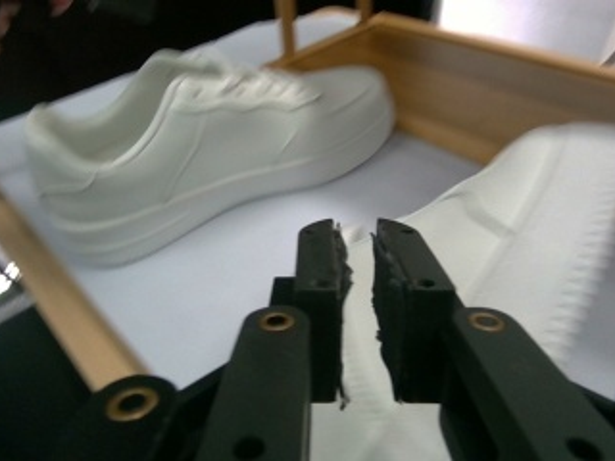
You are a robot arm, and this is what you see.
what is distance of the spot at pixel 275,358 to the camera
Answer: I'd say 0.061 meters.
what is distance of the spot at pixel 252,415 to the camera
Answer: I'd say 0.050 meters.
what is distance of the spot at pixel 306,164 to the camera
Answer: I'd say 0.319 meters.
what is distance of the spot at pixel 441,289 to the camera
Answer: I'd say 0.073 meters.
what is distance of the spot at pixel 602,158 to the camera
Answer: I'd say 0.167 meters.
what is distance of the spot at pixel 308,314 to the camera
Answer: I'd say 0.076 meters.
